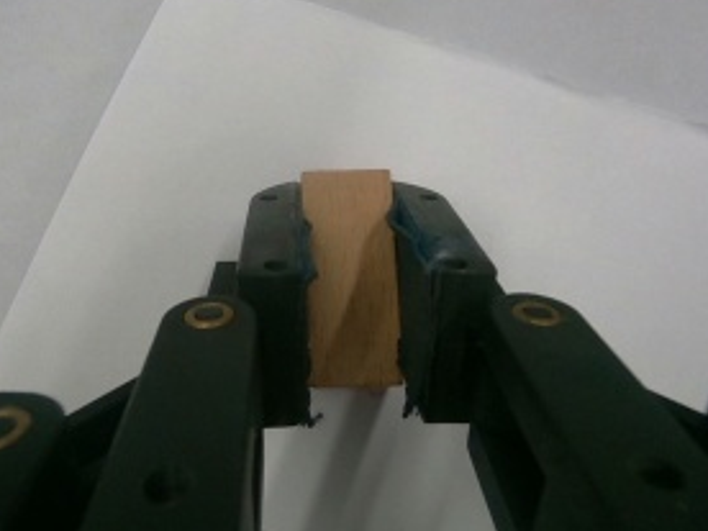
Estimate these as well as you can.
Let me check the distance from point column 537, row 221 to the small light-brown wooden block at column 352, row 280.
Roughly 0.046 m.

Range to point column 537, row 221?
Roughly 0.117 m.

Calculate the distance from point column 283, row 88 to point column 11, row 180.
Roughly 0.061 m.

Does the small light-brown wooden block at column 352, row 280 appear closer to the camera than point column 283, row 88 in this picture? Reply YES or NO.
YES.

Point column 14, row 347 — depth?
Roughly 0.105 m.

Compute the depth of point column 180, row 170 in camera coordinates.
Roughly 0.115 m.

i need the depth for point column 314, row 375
Roughly 0.094 m.

